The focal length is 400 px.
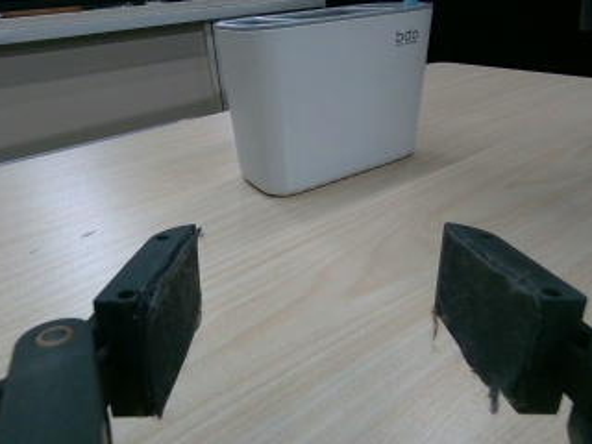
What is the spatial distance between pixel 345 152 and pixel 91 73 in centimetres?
131.0

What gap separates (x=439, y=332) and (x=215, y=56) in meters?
1.487

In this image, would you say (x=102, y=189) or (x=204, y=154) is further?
(x=204, y=154)

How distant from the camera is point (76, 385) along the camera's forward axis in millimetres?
54

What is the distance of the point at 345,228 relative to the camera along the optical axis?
0.808 feet

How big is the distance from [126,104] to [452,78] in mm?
1196

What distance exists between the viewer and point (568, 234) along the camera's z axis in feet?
0.749

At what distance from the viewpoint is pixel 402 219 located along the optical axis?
0.828ft

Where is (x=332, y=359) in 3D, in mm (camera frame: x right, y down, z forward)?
(15, 56, 163)

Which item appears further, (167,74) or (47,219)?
(167,74)

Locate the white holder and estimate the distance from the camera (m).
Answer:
(322, 91), 0.255 m

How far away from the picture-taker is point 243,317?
186 millimetres

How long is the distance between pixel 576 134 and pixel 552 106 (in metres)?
0.089

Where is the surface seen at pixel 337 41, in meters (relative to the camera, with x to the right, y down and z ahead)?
(0.025, -0.110, 0.244)

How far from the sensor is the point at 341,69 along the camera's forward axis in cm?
25.5

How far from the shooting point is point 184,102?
5.020 ft

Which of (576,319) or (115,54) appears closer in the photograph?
(576,319)

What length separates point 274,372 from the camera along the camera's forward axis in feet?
0.520
